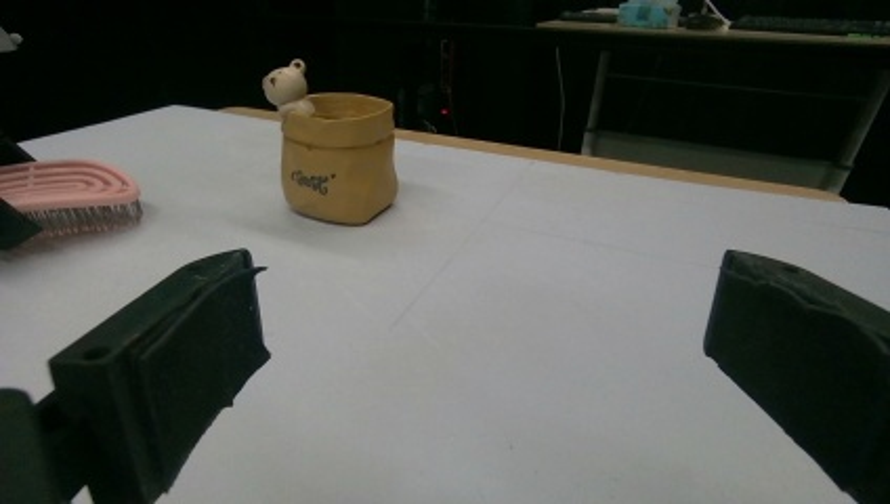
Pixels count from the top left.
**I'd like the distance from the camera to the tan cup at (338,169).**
30.3cm

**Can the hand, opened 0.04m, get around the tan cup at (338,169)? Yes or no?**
no

